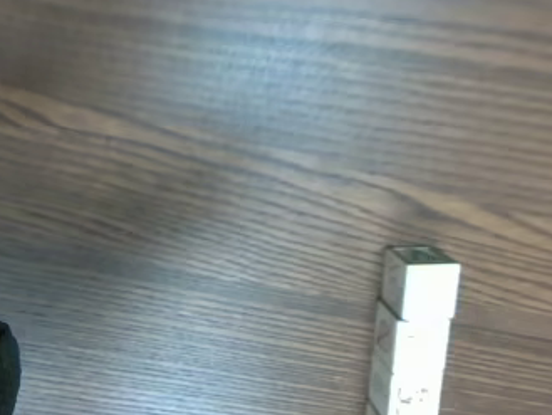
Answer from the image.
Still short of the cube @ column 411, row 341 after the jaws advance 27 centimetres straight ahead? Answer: no
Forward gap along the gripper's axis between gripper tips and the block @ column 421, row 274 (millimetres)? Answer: About 154 millimetres.
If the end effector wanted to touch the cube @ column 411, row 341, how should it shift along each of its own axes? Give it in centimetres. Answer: You'd move 6.1 centimetres right, 13.8 centimetres down and 14.3 centimetres forward.
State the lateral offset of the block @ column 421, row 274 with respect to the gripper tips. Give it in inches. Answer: Should be 2.5 inches right.
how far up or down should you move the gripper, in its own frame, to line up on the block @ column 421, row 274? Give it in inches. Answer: It's 4.0 inches down in the gripper's frame.
